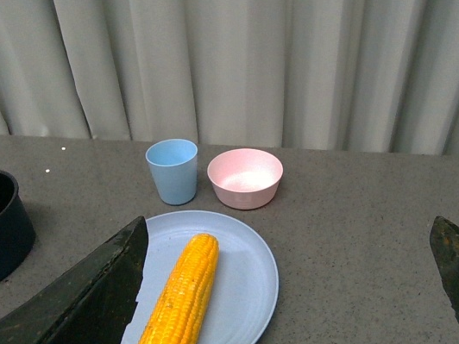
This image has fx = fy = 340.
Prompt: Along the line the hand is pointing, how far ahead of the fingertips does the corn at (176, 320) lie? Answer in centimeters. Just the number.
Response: 11.9

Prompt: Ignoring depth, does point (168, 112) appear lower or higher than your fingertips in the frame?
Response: higher

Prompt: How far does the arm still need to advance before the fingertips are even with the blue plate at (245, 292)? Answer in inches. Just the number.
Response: 7.2

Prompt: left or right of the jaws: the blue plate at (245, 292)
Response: left

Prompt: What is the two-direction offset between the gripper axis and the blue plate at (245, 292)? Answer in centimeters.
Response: left 1.9; down 27.5

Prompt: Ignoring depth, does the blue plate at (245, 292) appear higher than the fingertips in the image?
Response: no

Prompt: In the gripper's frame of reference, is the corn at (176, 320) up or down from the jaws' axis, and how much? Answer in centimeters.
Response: down 22.8

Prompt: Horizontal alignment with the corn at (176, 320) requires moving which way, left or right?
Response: left

